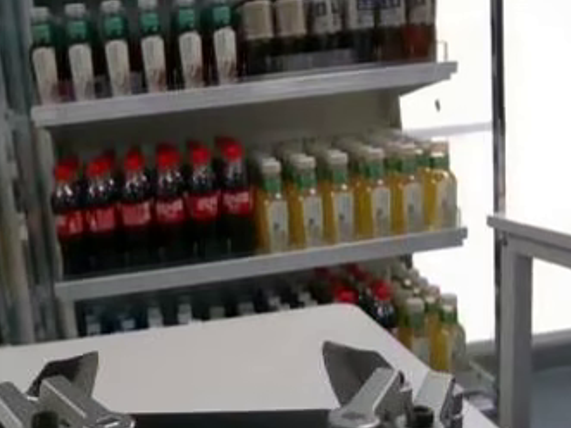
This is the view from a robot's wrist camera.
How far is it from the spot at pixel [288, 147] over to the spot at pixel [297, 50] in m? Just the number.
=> 0.26
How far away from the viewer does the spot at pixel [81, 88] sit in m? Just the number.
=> 1.12
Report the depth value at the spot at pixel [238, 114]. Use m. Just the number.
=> 1.48
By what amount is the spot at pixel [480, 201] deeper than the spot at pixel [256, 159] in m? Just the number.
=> 0.53
